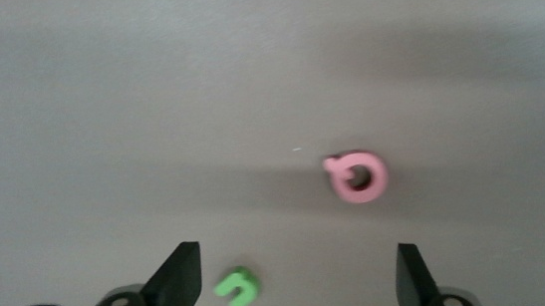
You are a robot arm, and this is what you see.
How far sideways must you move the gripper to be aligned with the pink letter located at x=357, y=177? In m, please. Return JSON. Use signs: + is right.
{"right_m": 0.032}

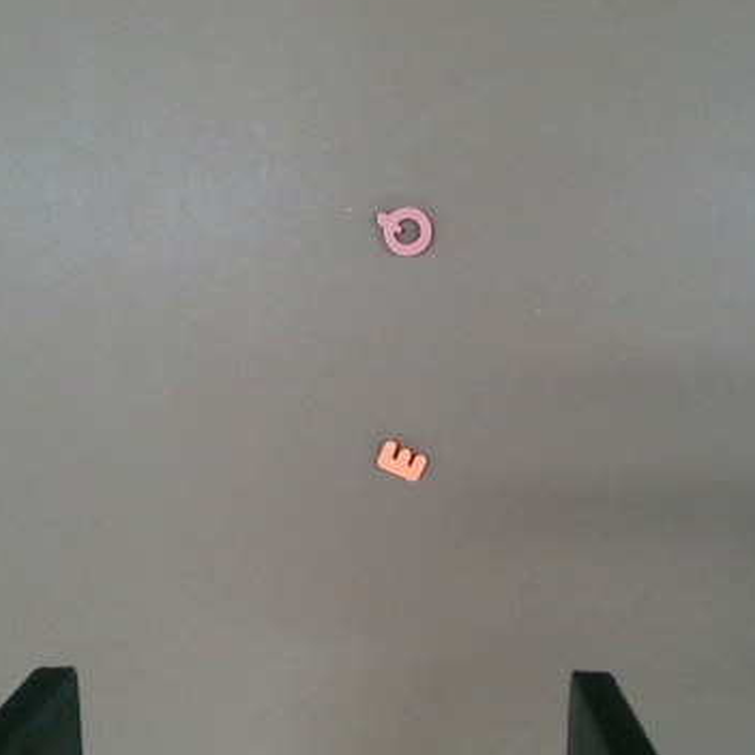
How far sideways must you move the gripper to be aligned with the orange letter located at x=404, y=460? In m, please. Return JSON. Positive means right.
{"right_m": 0.030}

